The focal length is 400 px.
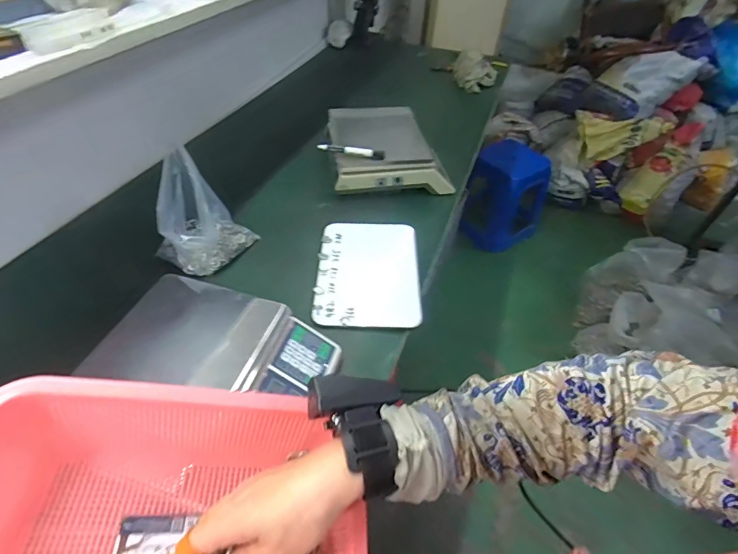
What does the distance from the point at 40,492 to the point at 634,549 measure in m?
1.215

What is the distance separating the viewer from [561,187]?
2528mm

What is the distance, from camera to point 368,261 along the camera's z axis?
854 millimetres

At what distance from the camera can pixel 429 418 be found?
273 millimetres

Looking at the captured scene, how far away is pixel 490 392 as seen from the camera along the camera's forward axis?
0.292m

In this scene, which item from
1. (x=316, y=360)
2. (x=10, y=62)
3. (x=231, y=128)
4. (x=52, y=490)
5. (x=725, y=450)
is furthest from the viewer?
(x=231, y=128)

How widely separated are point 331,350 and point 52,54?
0.530m

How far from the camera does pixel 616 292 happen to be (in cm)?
180.4

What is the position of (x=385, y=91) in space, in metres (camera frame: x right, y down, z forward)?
(0.081, -0.903, 1.925)

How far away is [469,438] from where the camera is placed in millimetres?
271

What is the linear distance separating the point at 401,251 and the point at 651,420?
0.641m

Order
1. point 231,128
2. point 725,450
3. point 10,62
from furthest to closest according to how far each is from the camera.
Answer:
1. point 231,128
2. point 10,62
3. point 725,450

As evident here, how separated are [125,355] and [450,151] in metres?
1.596

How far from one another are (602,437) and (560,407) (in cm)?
3.5

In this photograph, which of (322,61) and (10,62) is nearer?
(10,62)

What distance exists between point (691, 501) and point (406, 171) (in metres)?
0.851

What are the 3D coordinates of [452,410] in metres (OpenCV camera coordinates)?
(0.059, 0.095, 0.280)

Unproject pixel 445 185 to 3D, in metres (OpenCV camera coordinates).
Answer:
(0.198, -0.238, 1.029)

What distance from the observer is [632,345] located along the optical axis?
148.2cm

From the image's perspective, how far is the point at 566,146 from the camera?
2.482m

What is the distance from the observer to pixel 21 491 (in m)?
0.285

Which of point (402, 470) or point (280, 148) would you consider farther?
point (280, 148)

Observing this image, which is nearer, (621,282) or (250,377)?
(250,377)
